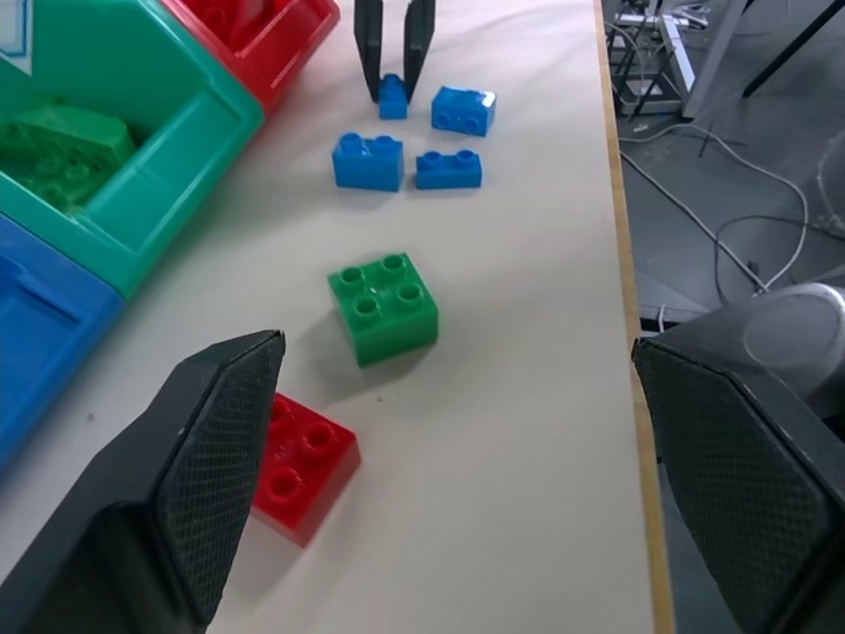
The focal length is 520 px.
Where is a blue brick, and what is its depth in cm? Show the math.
Pixel: (439, 171)
Edges: (417, 169), (481, 169)
Span in pixels = 481 − 417 = 64 px
Actual span ≈ 3.1 cm
Distance = focal length × actual span / span in pixels = 520 × 3.1 / 64 = 25.2 cm
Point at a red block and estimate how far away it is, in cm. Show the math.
Pixel: (312, 456)
Edges: (268, 524), (324, 417)
Span in pixels = √((324 − 268)² + (524 − 417)²) = 121 px
Actual span ≈ 3.3 cm
Distance = focal length × actual span / span in pixels = 520 × 3.3 / 121 = 14.2 cm
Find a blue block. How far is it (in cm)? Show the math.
Pixel: (367, 164)
Edges: (334, 158), (403, 165)
Span in pixels = √((403 − 334)² + (165 − 158)²) = 69 px
Actual span ≈ 3.4 cm
Distance = focal length × actual span / span in pixels = 520 × 3.4 / 69 = 25.6 cm
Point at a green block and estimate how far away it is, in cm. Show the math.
Pixel: (386, 304)
Edges: (372, 262), (401, 351)
Span in pixels = √((401 − 372)² + (351 − 262)²) = 94 px
Actual span ≈ 3.6 cm
Distance = focal length × actual span / span in pixels = 520 × 3.6 / 94 = 19.9 cm
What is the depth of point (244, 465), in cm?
8.0
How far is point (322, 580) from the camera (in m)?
0.152
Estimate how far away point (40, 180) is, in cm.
24.4
